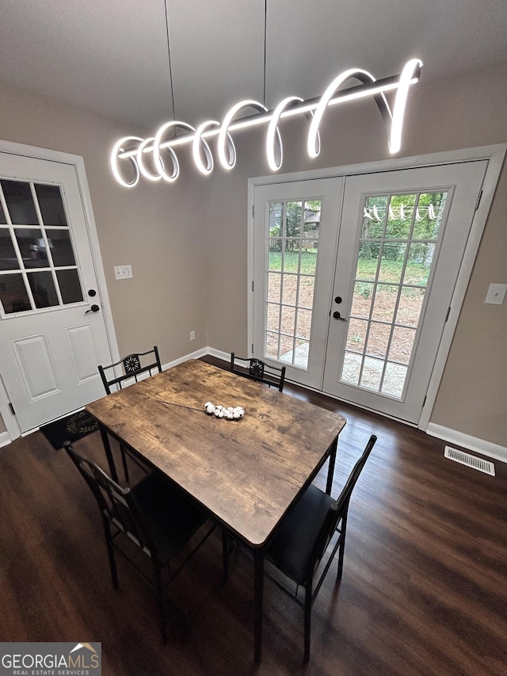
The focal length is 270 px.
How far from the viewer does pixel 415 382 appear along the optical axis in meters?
2.29

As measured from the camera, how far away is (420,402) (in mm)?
2311

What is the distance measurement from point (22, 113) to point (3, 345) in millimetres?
1652

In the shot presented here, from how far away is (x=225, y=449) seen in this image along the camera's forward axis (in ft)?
3.99

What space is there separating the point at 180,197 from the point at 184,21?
1.69 m

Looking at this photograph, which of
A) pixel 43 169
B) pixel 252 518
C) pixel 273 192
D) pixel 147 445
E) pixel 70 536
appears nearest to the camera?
pixel 252 518

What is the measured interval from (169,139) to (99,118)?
1.51 metres

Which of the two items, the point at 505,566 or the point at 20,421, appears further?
the point at 20,421

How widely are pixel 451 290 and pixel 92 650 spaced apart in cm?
281

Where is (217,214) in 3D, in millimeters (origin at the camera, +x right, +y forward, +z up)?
(-413, 3098, 1415)

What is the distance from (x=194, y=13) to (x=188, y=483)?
2.12 m

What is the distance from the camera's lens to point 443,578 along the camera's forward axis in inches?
53.4

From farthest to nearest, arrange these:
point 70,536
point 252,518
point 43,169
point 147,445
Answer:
point 43,169
point 70,536
point 147,445
point 252,518

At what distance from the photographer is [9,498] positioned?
1.74 metres

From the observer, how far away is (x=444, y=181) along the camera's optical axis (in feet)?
6.09

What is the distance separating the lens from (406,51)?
4.95ft

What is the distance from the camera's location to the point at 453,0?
3.87 ft

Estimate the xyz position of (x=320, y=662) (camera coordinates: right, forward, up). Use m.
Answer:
(0.27, 1.08, -1.30)

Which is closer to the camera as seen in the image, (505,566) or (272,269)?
(505,566)

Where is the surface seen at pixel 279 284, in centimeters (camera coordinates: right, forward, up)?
(27, 283, 56)

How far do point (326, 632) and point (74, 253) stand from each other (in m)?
2.94

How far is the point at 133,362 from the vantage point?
2.06 m

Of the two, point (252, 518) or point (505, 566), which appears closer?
point (252, 518)
